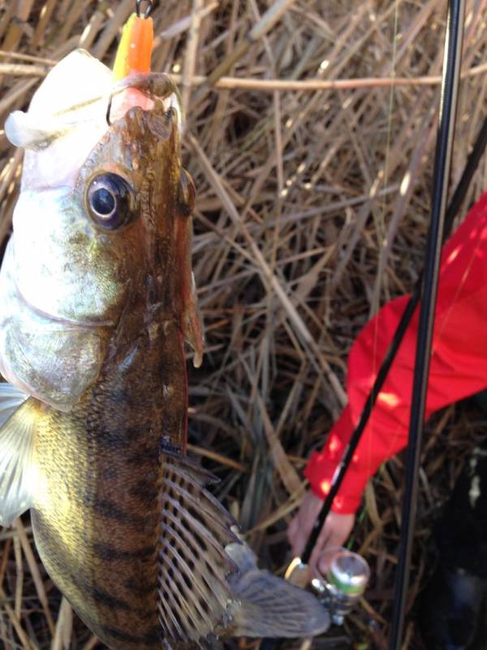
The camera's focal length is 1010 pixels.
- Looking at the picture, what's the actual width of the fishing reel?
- about 8.9 cm
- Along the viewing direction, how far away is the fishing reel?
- about 119.7 cm
